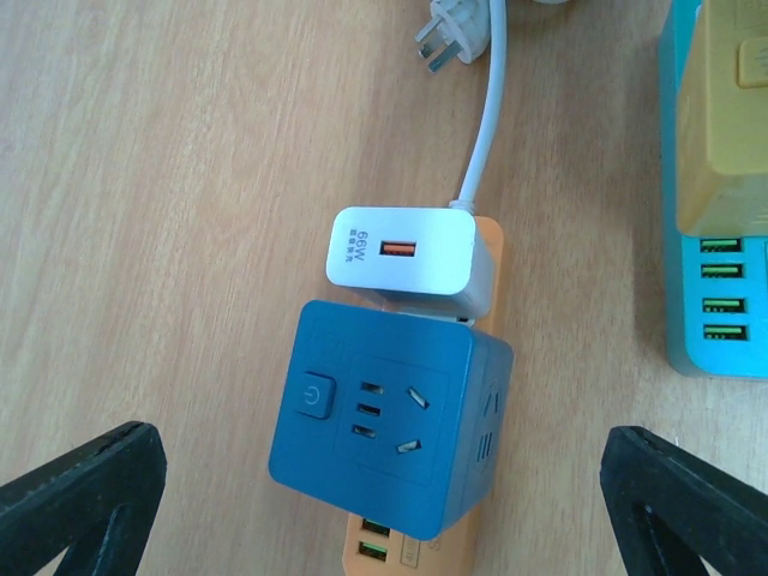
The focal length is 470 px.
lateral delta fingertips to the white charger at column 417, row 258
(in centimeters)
1.0 cm right
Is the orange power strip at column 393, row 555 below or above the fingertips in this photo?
below
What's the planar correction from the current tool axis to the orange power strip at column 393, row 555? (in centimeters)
0.4 cm right, 10.6 cm down
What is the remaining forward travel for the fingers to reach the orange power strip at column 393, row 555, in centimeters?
4.9 cm
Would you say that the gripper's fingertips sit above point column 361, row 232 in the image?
no
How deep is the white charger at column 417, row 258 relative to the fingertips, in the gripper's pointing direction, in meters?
0.070 m
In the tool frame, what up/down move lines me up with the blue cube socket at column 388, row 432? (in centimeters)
2.4 cm down
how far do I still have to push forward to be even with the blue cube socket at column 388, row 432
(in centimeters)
3.1 cm
